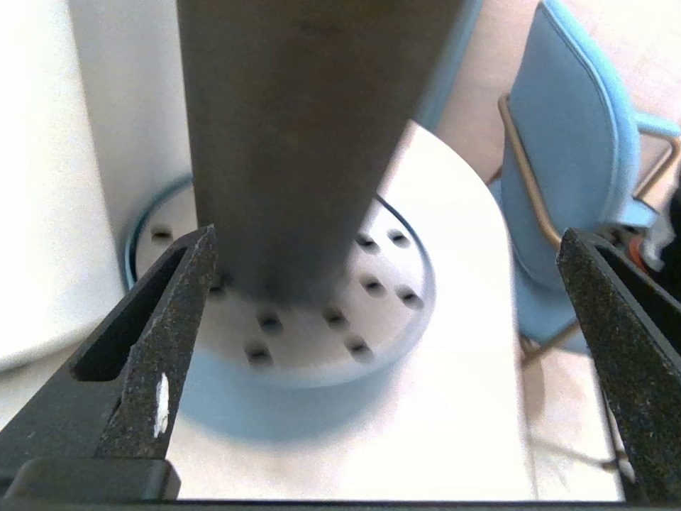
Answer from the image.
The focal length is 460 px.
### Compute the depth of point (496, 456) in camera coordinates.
8.4 in

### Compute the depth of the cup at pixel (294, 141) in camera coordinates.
5.1 in

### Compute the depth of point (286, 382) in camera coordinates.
6.7 in

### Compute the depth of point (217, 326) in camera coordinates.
6.9 in

